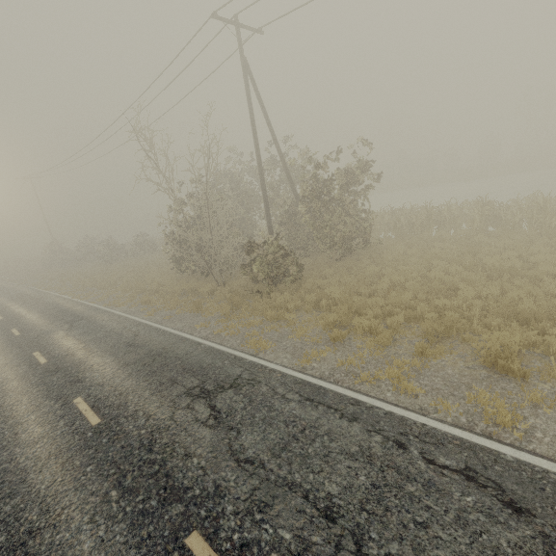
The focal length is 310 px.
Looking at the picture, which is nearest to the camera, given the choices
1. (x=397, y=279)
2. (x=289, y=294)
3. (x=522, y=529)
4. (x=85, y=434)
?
(x=522, y=529)

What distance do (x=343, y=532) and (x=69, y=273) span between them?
3482cm

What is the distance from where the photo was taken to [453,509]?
3.94 meters

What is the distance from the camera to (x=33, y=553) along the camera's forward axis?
4604mm

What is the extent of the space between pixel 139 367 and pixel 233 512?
19.9ft

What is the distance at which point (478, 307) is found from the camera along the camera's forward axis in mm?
8841

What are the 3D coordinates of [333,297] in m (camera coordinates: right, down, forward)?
(2.20, 0.75, 12.08)

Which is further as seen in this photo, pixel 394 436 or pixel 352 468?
pixel 394 436

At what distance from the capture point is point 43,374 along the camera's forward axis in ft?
33.8

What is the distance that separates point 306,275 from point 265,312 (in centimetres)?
437

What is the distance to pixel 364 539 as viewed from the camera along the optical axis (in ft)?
12.5

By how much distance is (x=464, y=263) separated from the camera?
1227 cm

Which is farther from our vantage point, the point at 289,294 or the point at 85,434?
the point at 289,294

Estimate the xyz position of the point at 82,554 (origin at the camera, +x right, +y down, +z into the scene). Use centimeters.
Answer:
(-273, 386, 442)

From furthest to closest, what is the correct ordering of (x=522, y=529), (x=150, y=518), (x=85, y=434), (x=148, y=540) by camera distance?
(x=85, y=434)
(x=150, y=518)
(x=148, y=540)
(x=522, y=529)

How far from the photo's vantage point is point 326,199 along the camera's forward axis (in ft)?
48.8

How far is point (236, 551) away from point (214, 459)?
5.34ft

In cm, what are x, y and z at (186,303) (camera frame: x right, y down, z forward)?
(-450, 122, 1528)

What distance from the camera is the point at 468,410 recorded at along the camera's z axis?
18.3ft

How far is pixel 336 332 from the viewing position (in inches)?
346

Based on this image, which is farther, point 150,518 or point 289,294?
point 289,294
